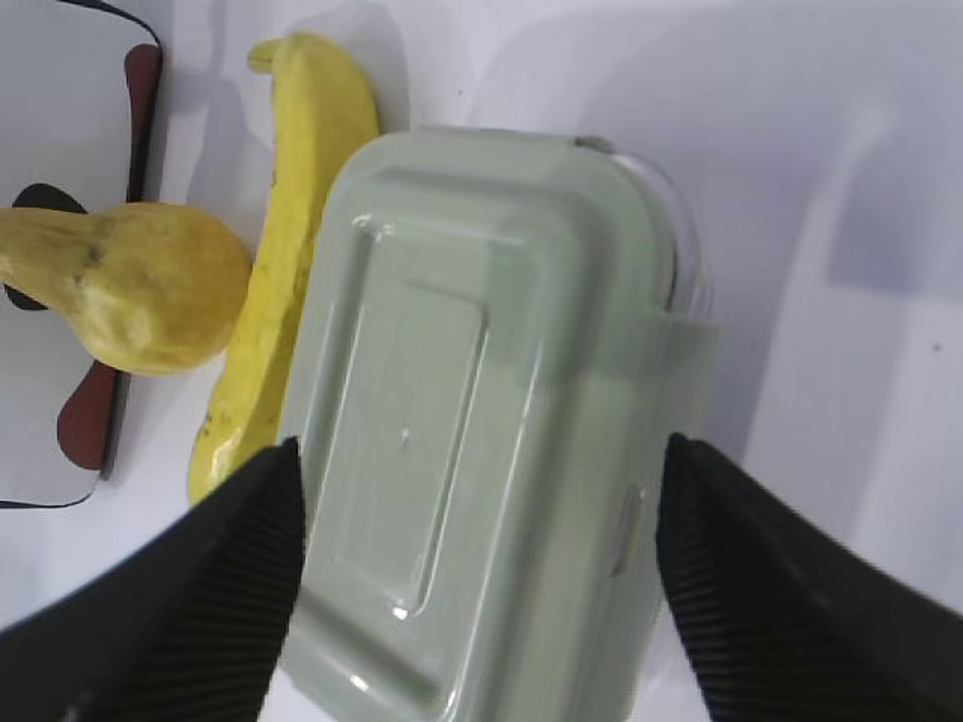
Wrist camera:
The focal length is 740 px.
**Question:** Which side of the banana at <279, 286> is the lunch box lid at <482, 406> on in the image, left or right?
**Answer:** Right

**Question:** Does the banana at <279, 286> have to move farther from or closer to the camera to get to the lunch box lid at <482, 406>?
**Answer:** Closer

**Question:** For reaching the lunch box lid at <482, 406>, does the banana at <279, 286> go up or down in the picture?
**Answer:** Down

